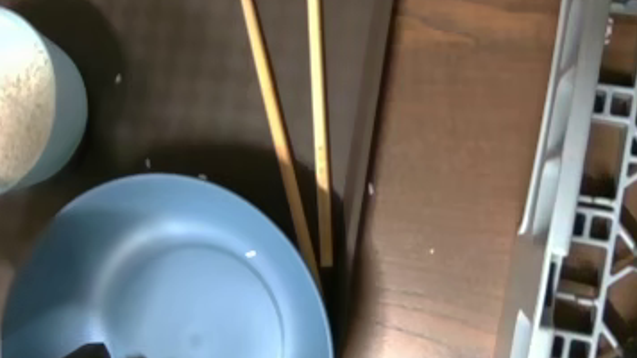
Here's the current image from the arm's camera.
How far into the scene is the point at x=424, y=70, counting from the camera?
The distance from the camera to the point at x=424, y=70 comes out to 0.341 m.
Are the camera and the point at x=464, y=17 more than 0.4 m apart?
No
distance from camera to the point at x=428, y=72?
Relative to the camera, the point at x=428, y=72 sits at a depth of 0.341 m.
